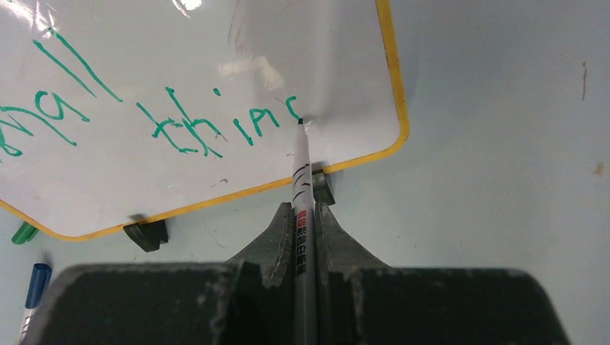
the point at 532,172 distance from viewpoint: 205 mm.
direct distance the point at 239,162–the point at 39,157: 134 mm.
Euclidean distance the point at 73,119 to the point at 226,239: 135 mm.
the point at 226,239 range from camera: 255 mm.
